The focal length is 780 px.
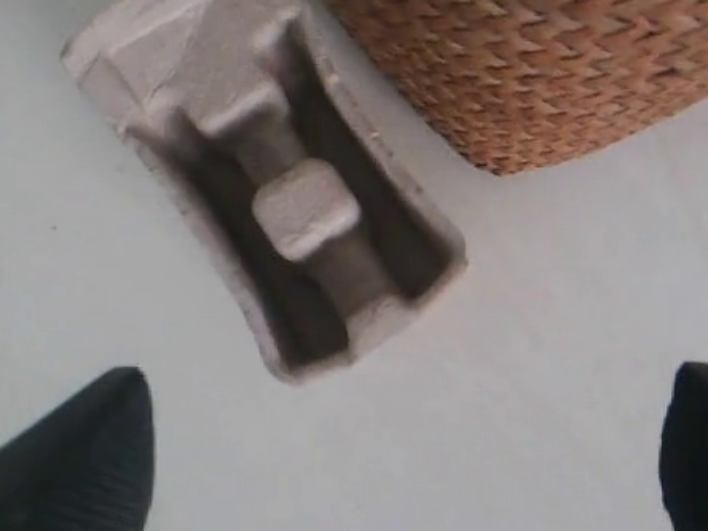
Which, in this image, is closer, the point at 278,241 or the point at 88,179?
the point at 278,241

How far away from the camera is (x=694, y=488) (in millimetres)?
108

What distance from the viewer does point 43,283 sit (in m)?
0.278

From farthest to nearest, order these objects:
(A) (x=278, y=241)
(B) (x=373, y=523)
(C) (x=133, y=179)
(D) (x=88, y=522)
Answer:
1. (C) (x=133, y=179)
2. (B) (x=373, y=523)
3. (A) (x=278, y=241)
4. (D) (x=88, y=522)

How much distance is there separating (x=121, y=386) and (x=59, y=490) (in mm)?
18

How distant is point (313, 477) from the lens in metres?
0.262

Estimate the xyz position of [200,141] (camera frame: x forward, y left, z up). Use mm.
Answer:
(240, 46, 38)

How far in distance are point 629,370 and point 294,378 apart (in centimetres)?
11.4

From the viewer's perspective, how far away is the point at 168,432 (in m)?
0.268

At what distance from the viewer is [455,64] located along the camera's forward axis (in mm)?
182

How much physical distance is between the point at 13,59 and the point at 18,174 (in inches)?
1.69

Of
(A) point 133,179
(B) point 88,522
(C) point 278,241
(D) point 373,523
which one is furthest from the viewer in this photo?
(A) point 133,179

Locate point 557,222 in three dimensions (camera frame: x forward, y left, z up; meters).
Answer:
(0.265, -0.070, 0.015)

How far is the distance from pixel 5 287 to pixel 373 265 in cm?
13.2

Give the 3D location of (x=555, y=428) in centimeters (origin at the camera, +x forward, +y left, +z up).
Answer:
(25.7, -6.6, -5.3)

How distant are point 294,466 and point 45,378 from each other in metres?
0.088

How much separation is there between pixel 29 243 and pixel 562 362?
0.185 m

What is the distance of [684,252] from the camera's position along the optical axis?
259mm

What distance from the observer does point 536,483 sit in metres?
0.255

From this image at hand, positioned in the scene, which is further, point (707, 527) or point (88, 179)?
point (88, 179)

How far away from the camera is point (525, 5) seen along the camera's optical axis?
5.52 inches

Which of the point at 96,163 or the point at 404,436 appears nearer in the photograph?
the point at 404,436

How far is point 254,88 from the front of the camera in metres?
0.236
